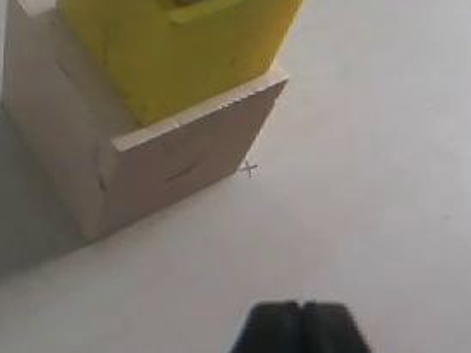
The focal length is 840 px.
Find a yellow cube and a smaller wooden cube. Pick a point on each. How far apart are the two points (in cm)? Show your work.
Yellow cube: pixel (171, 54), depth ≈ 26.9 cm
Smaller wooden cube: pixel (117, 171), depth ≈ 30.6 cm
Offset in the image plane ≈ 4.6 cm
Depth offset = 30.6 - 26.9 = 3.7 cm
Total distance = √(offset in the image plane² + depth offset²) = √(4.6² + 3.7²) = 5.9 cm
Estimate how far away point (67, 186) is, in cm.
35.4
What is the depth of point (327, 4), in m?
0.477
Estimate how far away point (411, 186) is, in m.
0.429
